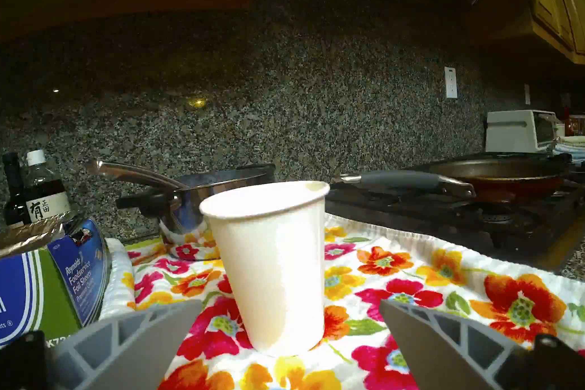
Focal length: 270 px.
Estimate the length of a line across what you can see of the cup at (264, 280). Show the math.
Physical size: about 12.3 cm
Opposite edges: (264, 184), (264, 352)
Size in pixels = 352 - 184 = 168 px
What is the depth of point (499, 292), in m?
0.193
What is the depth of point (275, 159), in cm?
66.9
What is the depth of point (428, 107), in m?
0.885
